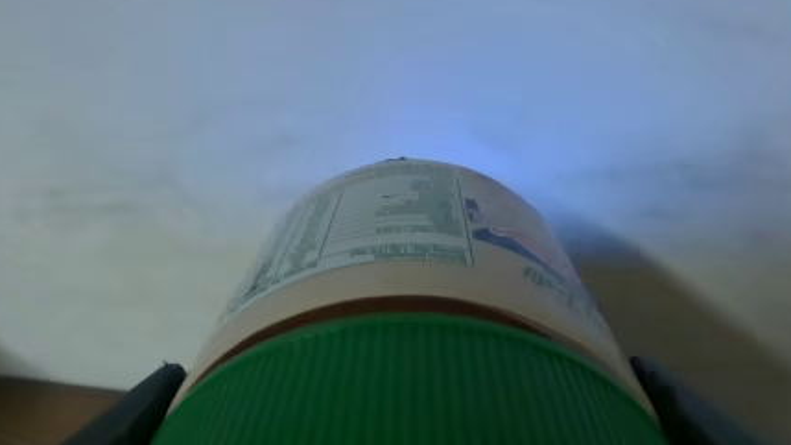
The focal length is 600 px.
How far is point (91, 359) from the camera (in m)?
0.363
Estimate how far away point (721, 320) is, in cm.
19.3
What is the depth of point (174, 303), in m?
0.290
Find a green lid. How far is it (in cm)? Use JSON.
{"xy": [389, 421], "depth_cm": 5.5}
